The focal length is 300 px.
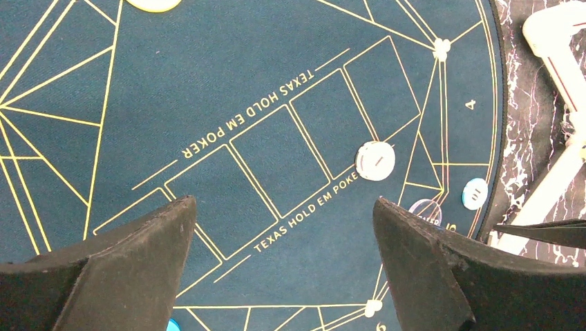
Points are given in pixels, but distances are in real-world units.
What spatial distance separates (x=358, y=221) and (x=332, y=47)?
0.173m

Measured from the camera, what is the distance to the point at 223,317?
279 mm

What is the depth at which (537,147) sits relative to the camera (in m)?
0.404

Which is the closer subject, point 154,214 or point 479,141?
point 154,214

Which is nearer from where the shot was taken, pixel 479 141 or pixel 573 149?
pixel 479 141

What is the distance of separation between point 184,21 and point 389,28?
189 mm

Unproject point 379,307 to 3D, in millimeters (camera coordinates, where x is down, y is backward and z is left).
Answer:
(163, -346, -107)

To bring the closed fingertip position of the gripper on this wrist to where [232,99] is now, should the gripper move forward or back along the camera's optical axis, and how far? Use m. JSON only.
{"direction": "forward", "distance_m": 0.097}

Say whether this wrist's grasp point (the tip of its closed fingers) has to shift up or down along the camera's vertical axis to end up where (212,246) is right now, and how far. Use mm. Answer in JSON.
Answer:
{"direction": "down", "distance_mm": 51}

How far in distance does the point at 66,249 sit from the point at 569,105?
0.546 meters

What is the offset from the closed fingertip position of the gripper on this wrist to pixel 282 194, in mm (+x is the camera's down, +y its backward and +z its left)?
(7, -128, 2)

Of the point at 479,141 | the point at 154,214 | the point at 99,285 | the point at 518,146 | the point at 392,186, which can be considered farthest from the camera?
the point at 518,146

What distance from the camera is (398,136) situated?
1.026 feet

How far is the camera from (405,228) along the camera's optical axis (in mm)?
109

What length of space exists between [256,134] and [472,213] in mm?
296

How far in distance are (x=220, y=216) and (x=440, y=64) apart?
0.274m

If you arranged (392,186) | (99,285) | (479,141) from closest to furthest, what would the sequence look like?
(99,285) → (392,186) → (479,141)

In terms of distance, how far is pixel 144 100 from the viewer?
223mm

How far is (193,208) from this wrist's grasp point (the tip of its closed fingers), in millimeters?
45

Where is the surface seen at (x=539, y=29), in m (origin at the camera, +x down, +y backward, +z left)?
(-0.157, -0.332, -0.284)

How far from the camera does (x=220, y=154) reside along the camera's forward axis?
0.823ft

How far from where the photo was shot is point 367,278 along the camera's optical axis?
13.09 inches

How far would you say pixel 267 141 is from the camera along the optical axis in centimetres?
26.3

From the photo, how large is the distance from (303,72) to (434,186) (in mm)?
203

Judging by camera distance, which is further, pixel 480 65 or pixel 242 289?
pixel 480 65

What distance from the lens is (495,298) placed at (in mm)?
62

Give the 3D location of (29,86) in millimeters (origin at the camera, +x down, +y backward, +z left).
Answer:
(-55, -197, 173)
